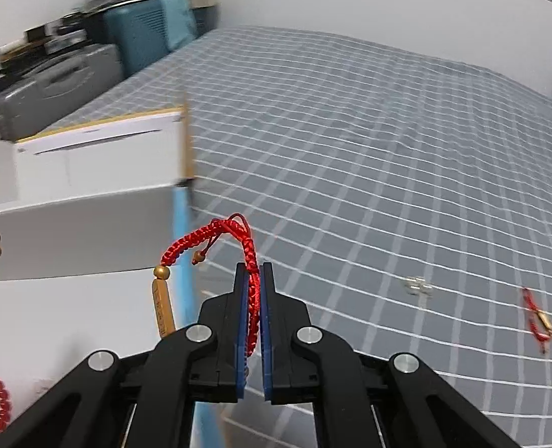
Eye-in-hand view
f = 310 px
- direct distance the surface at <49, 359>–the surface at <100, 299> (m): 0.097
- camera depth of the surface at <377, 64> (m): 0.849
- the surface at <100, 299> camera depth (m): 0.307
